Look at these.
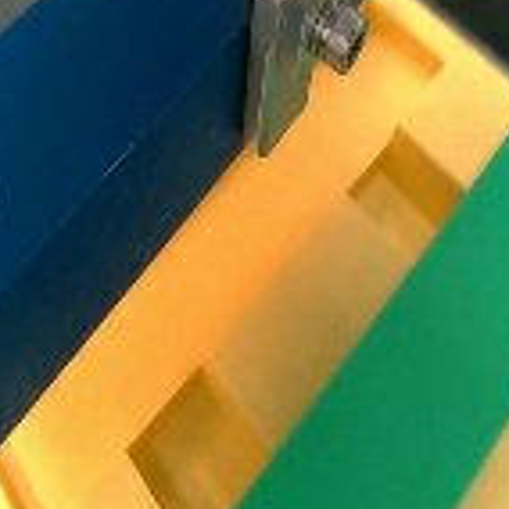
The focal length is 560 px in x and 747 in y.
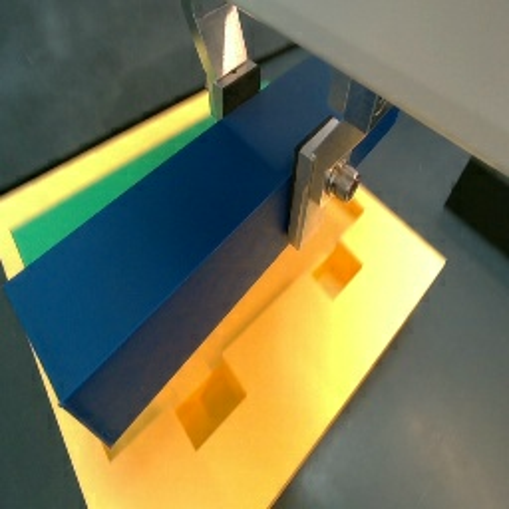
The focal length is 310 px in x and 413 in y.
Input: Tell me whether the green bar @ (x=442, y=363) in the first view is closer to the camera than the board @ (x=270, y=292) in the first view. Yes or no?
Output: Yes.
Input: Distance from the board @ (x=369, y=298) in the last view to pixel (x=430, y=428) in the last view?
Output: About 85 mm.
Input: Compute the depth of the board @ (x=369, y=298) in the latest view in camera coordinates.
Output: Roughly 195 mm from the viewpoint.
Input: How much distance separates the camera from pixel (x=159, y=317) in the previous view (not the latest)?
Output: It's roughly 197 mm from the lens.
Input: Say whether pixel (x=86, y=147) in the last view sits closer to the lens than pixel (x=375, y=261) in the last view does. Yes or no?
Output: No.
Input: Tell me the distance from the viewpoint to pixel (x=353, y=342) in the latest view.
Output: 180 mm from the camera.
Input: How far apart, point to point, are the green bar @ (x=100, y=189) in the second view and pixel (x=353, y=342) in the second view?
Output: It comes to 167 mm.
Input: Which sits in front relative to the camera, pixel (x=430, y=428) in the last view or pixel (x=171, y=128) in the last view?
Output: Pixel (x=430, y=428) in the last view is closer to the camera.
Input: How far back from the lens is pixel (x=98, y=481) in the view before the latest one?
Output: The camera is 168 mm from pixel (x=98, y=481) in the view before the latest one.
